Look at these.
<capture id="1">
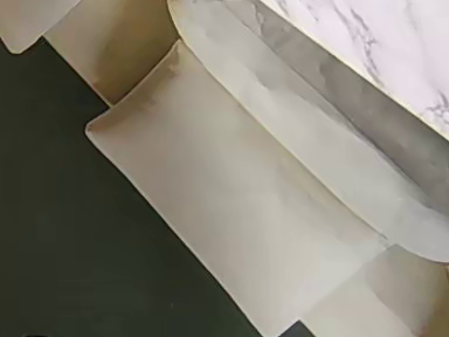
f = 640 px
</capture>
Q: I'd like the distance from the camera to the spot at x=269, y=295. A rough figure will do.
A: About 653 millimeters.
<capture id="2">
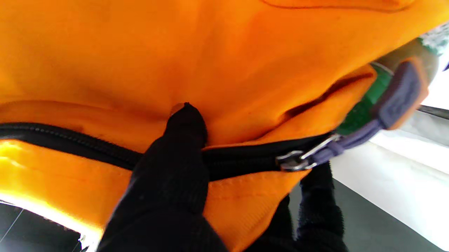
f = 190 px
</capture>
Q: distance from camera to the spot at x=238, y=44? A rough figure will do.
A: About 100 millimeters.
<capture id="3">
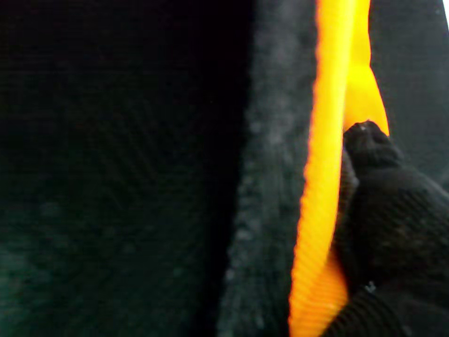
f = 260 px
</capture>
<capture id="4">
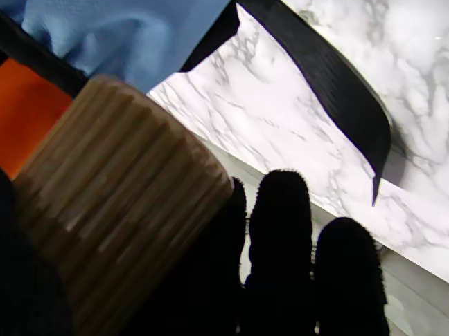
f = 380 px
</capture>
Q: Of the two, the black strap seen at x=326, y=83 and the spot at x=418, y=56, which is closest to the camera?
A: The spot at x=418, y=56.
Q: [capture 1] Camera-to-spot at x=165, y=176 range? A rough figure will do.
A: About 698 millimeters.
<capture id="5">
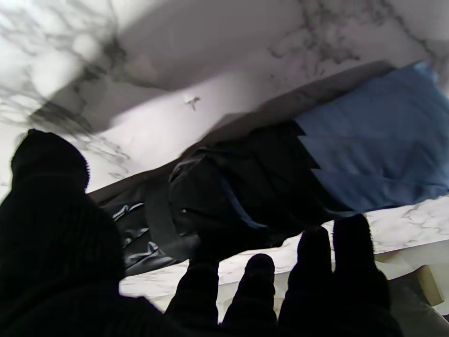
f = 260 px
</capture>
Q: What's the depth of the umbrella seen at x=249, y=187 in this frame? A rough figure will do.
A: About 98 millimeters.
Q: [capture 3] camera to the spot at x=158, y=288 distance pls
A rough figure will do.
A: About 70 millimeters.
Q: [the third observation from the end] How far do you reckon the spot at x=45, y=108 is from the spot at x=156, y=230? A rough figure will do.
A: About 43 millimeters.
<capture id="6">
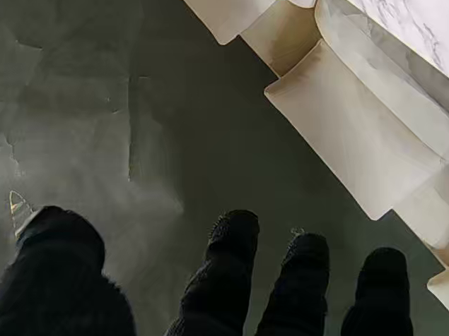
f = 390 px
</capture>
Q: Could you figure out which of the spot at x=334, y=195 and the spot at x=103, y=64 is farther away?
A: The spot at x=103, y=64.
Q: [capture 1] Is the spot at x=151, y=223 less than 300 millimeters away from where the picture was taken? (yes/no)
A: No.
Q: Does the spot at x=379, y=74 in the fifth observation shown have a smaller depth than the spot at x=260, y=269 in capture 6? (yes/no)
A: Yes.
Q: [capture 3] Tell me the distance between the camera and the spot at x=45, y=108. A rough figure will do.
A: About 70 millimeters.
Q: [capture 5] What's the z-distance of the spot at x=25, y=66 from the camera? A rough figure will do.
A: About 82 millimeters.
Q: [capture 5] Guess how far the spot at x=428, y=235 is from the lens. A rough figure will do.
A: About 338 millimeters.
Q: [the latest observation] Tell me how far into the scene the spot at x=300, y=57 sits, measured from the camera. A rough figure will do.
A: About 708 millimeters.
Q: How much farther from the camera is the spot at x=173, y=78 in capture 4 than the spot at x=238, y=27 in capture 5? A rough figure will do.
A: 364 millimeters.
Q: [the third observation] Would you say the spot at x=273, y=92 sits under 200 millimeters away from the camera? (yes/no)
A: Yes.
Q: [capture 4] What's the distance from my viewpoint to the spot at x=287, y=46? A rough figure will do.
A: About 251 millimeters.
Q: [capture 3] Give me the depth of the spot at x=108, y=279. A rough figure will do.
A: About 69 millimeters.
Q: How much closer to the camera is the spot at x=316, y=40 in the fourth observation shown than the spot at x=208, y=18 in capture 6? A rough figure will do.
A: 529 millimeters.
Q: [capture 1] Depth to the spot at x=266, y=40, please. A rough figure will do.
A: About 718 millimeters.
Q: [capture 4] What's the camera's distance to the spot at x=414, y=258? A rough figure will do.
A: About 406 millimeters.
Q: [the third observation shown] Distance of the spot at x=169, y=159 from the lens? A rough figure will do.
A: About 72 millimeters.
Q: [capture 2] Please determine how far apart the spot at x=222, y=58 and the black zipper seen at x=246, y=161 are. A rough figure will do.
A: About 57 millimeters.
